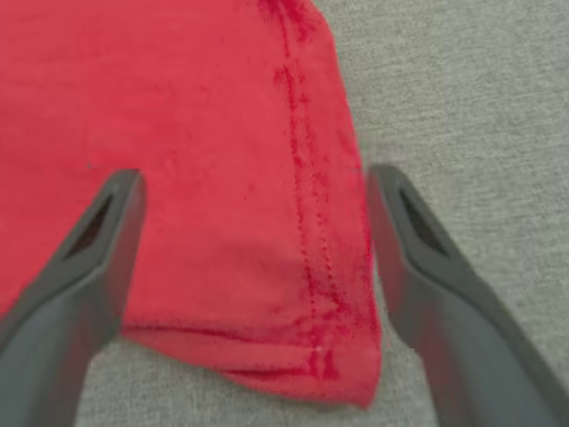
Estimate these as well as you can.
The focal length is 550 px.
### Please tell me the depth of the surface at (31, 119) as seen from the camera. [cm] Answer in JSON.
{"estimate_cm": 16.4}

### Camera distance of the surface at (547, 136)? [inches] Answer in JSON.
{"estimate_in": 6.6}

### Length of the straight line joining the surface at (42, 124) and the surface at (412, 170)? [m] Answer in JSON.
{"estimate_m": 0.112}

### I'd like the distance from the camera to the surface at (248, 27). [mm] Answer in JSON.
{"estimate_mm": 192}

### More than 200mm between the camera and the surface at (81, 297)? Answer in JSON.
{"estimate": false}

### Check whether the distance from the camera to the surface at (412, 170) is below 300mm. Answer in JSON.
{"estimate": true}

